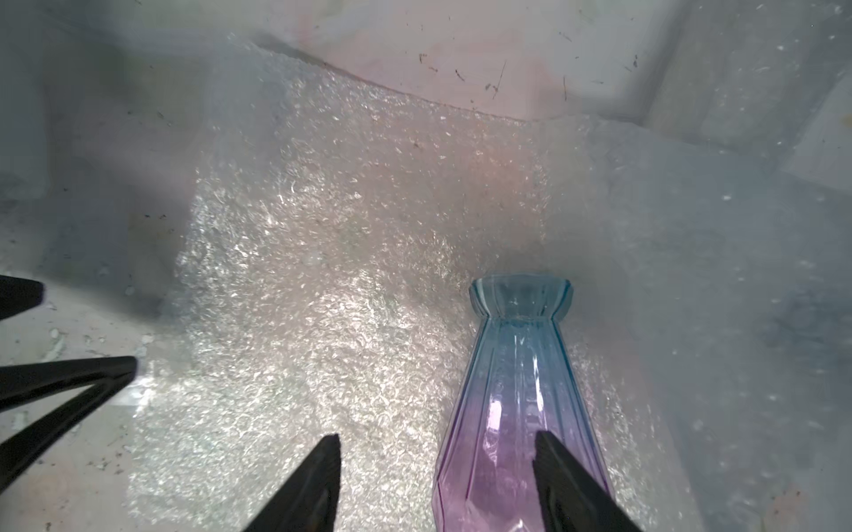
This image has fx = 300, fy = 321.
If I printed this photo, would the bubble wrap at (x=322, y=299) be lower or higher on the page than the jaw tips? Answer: Higher.
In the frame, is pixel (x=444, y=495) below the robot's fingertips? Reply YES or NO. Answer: YES.
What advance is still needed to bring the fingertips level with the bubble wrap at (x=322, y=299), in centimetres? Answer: 12.3 centimetres.
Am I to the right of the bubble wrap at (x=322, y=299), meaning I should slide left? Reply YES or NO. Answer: YES.
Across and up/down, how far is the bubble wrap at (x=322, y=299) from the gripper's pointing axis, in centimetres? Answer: Left: 7.9 centimetres, then down: 2.3 centimetres.
